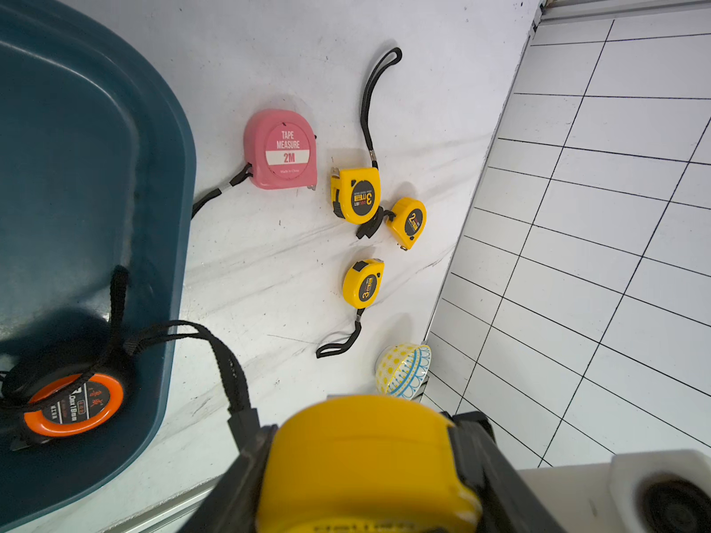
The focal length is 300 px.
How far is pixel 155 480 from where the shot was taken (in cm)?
30.0

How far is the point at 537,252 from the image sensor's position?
0.561m

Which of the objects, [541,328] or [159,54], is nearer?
[159,54]

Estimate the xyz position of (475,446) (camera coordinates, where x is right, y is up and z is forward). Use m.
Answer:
(0.032, -0.045, 0.080)

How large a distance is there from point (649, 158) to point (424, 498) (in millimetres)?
628

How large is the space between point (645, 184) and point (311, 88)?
1.742ft

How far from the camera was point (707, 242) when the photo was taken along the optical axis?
419 mm

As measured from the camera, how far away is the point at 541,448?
0.563 meters

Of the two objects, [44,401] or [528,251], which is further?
[528,251]

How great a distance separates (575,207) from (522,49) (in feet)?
0.881

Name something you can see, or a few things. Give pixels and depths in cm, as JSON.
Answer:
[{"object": "yellow bowl", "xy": [403, 369], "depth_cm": 50.5}, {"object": "pink tape measure", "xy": [285, 150], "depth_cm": 24.6}, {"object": "storage box", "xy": [37, 184], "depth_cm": 16.9}, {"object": "yellow tape measure", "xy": [365, 465], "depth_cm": 6.8}]

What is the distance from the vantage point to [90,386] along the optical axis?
18.9cm

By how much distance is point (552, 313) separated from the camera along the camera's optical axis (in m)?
0.548

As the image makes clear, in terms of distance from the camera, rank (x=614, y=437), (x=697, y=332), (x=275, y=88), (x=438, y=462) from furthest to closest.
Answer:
(x=614, y=437) → (x=697, y=332) → (x=275, y=88) → (x=438, y=462)

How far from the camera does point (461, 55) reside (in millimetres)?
394

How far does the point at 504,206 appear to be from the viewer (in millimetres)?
597

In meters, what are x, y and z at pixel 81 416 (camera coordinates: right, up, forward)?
(-0.175, -0.090, 0.192)

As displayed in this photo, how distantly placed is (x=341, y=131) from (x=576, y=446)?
2.064 feet
